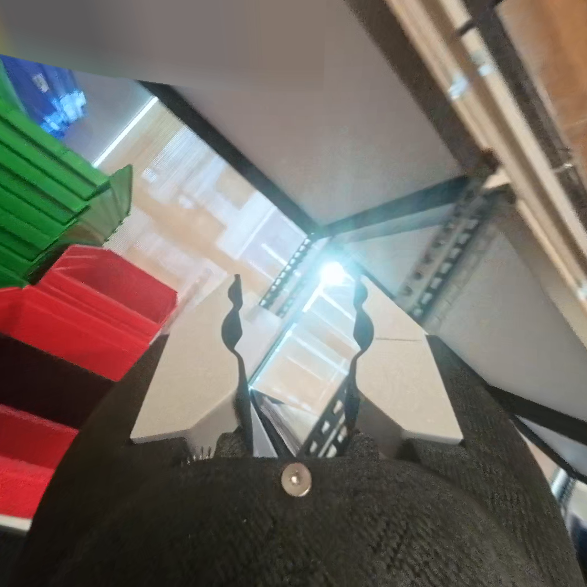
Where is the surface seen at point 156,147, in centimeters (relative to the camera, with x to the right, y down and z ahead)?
(-40.0, -42.9, 78.2)

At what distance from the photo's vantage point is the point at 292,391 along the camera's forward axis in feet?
3.698

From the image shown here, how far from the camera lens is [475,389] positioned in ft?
0.232

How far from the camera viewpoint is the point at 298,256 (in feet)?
3.062

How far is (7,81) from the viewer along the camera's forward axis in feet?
1.447

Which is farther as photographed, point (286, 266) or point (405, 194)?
point (286, 266)

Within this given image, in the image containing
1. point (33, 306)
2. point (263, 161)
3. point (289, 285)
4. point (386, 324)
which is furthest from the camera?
point (289, 285)

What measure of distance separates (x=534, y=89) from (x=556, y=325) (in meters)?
1.084

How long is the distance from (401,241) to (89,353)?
27.79 inches

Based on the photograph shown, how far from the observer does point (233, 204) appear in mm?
872

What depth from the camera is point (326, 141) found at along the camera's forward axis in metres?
0.556

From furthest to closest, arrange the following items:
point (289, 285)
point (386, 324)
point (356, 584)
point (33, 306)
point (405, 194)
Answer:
point (289, 285) > point (405, 194) > point (33, 306) > point (386, 324) > point (356, 584)

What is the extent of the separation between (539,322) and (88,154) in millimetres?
1216

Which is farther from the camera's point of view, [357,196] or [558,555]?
[357,196]

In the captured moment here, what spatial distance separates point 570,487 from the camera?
1720mm

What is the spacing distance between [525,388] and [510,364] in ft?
0.873

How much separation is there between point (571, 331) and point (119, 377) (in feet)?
2.976

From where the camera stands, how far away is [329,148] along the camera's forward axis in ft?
1.864

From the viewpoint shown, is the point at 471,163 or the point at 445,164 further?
the point at 445,164

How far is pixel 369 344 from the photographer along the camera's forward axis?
8.8 centimetres

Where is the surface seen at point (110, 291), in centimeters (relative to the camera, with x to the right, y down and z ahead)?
(-47.9, -0.6, 69.6)

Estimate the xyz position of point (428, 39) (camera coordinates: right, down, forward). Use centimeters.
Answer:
(55.1, -102.8, 106.5)

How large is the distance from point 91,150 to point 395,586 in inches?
39.02
